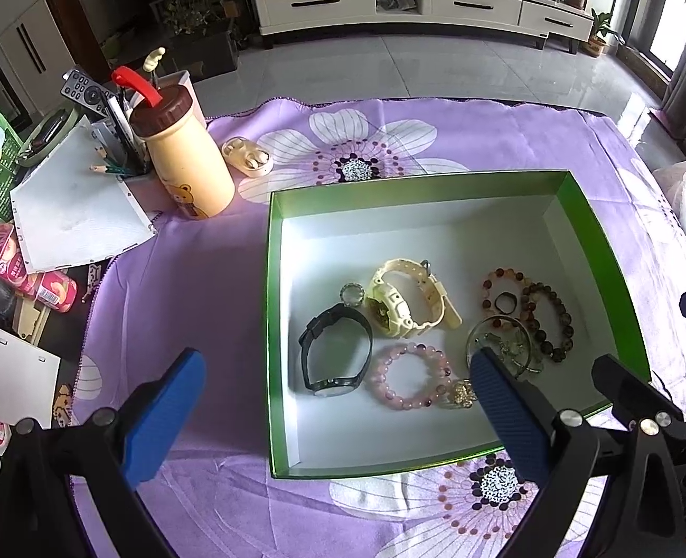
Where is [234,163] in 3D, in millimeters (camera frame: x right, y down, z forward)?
(-128, -135, 352)

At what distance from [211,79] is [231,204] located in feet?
4.679

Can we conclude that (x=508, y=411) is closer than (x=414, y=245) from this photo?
Yes

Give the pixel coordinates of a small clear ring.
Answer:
[351,295]

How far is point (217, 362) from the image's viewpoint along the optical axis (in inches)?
10.18

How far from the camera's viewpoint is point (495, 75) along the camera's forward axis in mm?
1185

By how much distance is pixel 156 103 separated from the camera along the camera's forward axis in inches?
8.69

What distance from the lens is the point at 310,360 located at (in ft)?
0.838

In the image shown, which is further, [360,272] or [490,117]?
[490,117]

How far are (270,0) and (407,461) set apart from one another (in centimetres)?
175.9

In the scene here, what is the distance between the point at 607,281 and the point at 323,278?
0.831ft

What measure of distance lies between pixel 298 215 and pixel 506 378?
222mm

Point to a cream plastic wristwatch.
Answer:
(408, 300)

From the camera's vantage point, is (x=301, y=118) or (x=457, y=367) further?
(x=301, y=118)

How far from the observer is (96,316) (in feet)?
0.918

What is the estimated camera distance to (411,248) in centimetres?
29.4

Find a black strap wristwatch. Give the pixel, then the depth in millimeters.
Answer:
(334, 353), 258 millimeters

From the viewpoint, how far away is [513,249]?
0.936 ft

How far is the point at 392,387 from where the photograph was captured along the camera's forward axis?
0.794ft

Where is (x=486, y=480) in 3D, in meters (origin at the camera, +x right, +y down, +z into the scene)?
(0.113, 0.161, 0.202)
